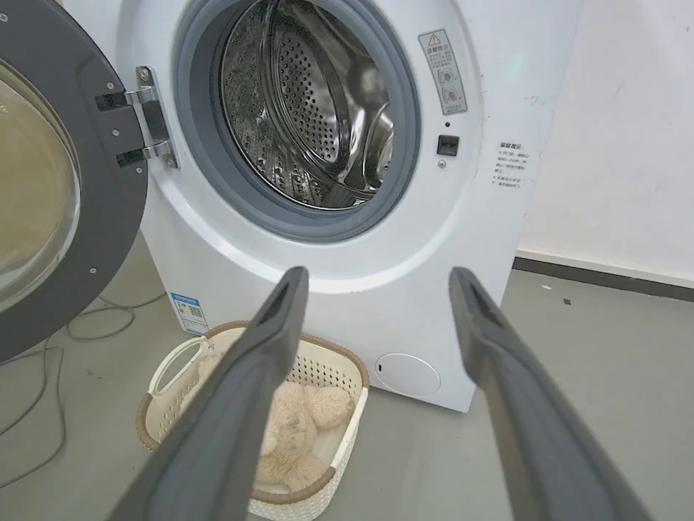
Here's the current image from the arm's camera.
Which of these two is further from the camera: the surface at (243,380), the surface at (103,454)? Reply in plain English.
When the surface at (243,380) and the surface at (103,454) are compared by camera distance, the farther is the surface at (103,454).
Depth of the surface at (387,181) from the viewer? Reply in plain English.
The scene depth at the surface at (387,181) is 0.44 m.
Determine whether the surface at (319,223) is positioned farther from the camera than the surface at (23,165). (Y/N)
Y
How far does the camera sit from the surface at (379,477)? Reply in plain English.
The distance from the camera to the surface at (379,477) is 0.56 m.
